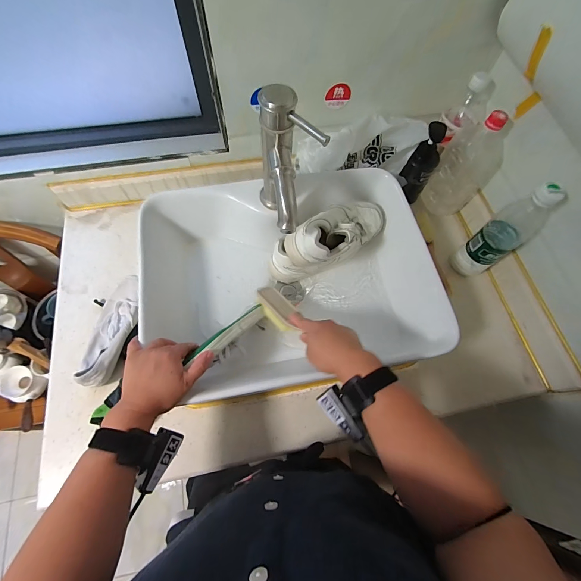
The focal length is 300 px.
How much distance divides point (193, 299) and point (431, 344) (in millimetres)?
422

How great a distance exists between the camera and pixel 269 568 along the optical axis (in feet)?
0.605

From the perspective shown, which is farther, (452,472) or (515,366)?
(515,366)

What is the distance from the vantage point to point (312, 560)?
0.186m

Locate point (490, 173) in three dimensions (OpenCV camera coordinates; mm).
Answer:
(415, -242, 621)

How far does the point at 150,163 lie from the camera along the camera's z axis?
2.069 ft

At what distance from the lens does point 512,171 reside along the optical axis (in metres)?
0.600

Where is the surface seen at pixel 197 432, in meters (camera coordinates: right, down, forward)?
(-0.157, 0.240, 0.499)

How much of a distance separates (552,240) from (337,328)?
0.459 metres

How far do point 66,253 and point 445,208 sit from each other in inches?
33.25

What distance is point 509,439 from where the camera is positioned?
2.233ft

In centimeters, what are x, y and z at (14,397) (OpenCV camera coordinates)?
(-72.9, 28.3, 78.3)

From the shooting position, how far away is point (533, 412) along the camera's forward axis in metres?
0.627

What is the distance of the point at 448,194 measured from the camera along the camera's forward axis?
2.173 feet

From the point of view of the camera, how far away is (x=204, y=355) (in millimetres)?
400

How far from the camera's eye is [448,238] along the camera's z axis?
0.703 meters

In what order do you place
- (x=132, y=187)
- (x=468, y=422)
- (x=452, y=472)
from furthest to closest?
(x=468, y=422)
(x=132, y=187)
(x=452, y=472)

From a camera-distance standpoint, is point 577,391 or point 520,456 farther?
point 520,456

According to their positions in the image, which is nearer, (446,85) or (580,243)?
(580,243)

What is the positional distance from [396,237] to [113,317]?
0.539 m

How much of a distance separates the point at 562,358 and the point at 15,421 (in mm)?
1282

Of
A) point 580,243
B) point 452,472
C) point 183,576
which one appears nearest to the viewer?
point 183,576

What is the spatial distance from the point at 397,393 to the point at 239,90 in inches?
21.67
